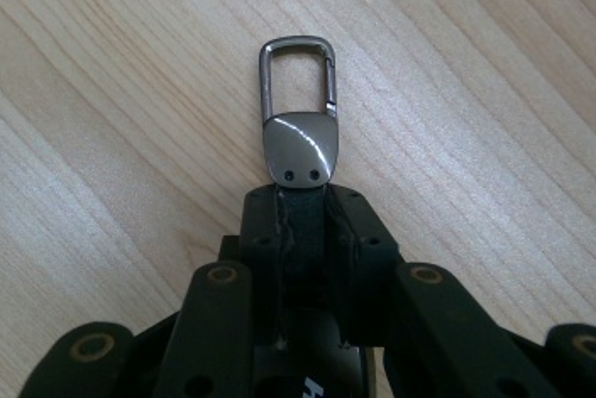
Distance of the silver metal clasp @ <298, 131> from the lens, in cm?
8.4
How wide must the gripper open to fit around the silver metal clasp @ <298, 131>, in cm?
1.7
